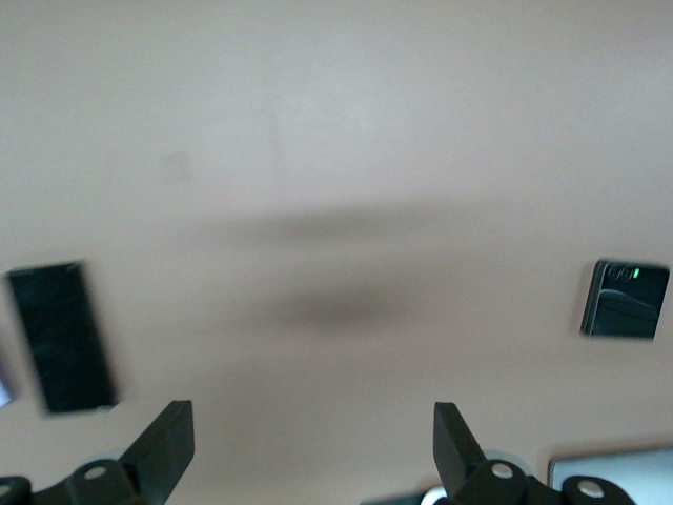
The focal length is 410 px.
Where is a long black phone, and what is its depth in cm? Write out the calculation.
Location: (63, 336)
Edge pixels: (42, 266), (83, 411)
Apparent span = sqrt((83 - 42)**2 + (411 - 266)**2) = 151 px
True span ~ 15.7 cm
Depth = focal length * true span / apparent span = 410 * 15.7 / 151 = 42.6 cm
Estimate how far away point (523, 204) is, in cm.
40.2
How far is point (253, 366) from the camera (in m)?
0.428
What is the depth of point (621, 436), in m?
0.469
